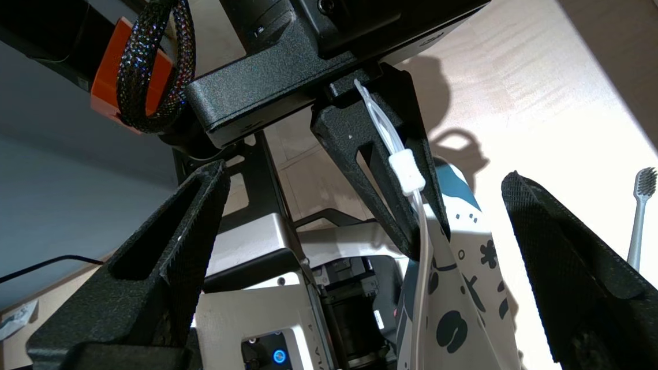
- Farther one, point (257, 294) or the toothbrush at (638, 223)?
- Point (257, 294)
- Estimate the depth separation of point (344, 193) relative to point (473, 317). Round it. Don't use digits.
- One hundred six centimetres
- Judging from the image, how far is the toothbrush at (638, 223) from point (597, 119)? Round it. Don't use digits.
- Nine centimetres
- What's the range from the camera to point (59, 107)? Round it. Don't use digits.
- Eighty-three centimetres
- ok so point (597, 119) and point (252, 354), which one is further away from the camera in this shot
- Point (252, 354)
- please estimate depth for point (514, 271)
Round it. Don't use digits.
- Thirty-two centimetres
